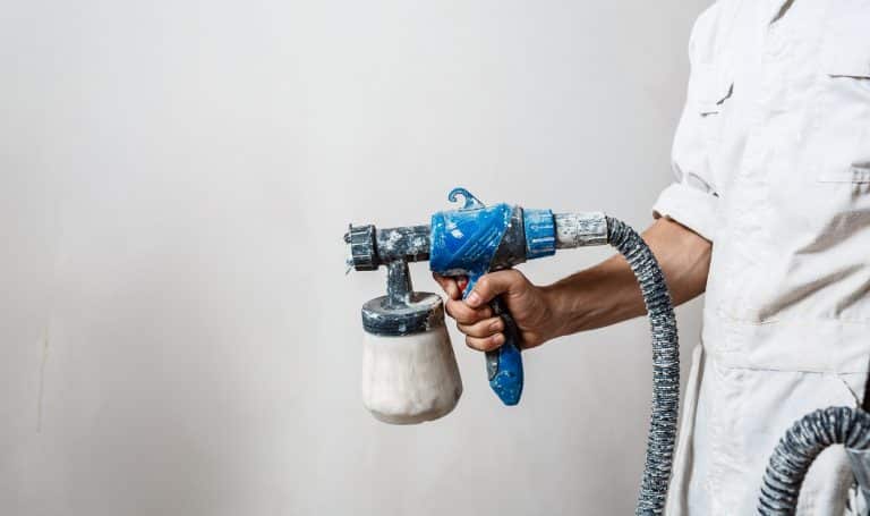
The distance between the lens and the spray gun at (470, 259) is 82.9 centimeters.
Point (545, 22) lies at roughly 128.0 centimeters from the camera.
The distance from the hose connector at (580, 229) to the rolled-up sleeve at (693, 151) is 26.2 centimeters.
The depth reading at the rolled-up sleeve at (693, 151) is 96.6 centimeters.
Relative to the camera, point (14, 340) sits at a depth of 115.5 centimeters.
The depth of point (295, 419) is 129.4 centimeters.
